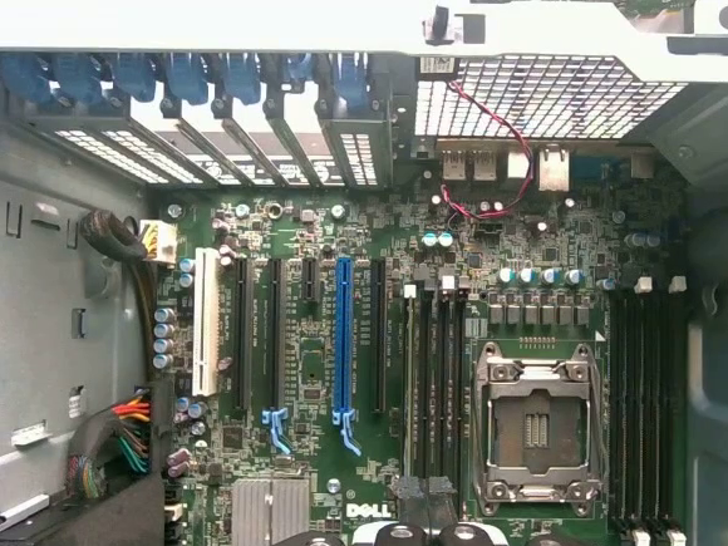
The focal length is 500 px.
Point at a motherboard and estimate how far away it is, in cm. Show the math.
Location: (362, 343)
Opposite edges: (161, 368), (668, 367)
Apparent span = sqrt((668 - 161)^2 + (368 - 367)^2) = 507 px
Physical span: about 30.8 cm
Depth = focal length * physical span / apparent span = 500 * 30.8 / 507 = 30.4 cm
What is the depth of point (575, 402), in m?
0.296
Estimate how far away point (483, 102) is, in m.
0.223
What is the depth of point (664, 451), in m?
0.294
